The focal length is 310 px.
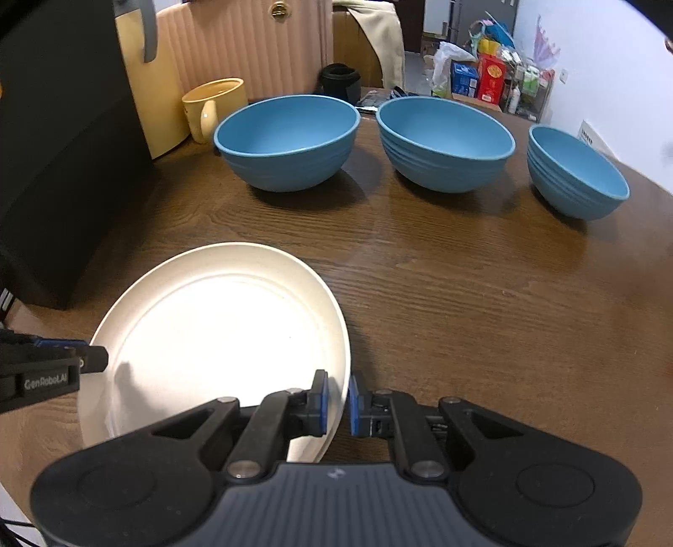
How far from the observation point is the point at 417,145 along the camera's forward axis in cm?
23.6

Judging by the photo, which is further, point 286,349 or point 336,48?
point 336,48

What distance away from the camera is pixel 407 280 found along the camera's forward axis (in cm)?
24.9

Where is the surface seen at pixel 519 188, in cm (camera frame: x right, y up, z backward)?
(22.3, 14.0, -32.2)

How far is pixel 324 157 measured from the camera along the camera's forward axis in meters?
0.251

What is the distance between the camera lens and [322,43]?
369mm

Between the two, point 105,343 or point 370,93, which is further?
point 370,93

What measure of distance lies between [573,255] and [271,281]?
0.306 meters

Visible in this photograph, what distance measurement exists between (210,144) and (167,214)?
0.154m

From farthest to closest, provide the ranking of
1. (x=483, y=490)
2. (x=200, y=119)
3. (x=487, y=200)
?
(x=200, y=119) > (x=487, y=200) > (x=483, y=490)

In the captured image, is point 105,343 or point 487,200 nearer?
point 105,343

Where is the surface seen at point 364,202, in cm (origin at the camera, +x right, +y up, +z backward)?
(2.6, 9.9, -30.1)

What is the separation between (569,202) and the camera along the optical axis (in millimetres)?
256

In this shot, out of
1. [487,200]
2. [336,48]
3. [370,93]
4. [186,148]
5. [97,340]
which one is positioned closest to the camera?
[97,340]

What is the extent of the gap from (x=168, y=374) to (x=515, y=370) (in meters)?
0.247

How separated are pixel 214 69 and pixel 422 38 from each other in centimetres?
432.6

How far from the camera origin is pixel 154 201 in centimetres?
32.3

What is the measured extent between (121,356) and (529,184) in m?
0.466

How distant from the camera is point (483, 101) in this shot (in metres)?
1.385

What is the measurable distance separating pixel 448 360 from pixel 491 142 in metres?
0.250

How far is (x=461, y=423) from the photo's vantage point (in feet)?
0.241

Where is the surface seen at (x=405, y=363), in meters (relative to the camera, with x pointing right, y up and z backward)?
(0.046, -0.043, -0.212)

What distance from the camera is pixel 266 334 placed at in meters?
0.188
